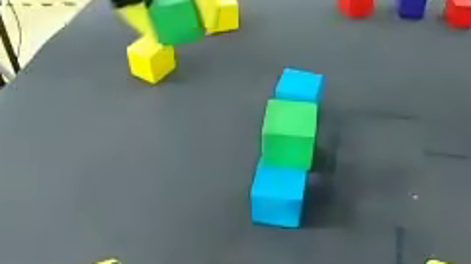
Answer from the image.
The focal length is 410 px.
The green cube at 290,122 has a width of three centimetres.
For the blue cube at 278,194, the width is three centimetres.
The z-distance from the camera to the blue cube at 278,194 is twenty-four centimetres.
